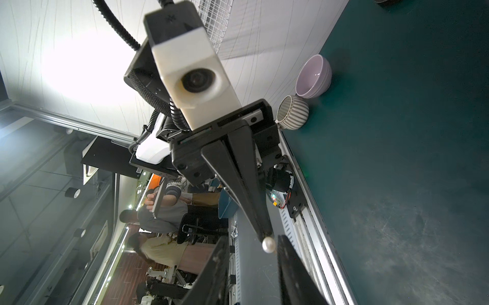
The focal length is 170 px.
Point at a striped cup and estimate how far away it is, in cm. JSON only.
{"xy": [293, 113], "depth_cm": 51.7}
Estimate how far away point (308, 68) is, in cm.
53.2
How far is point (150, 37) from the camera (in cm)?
9.2
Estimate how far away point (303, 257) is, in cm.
39.9
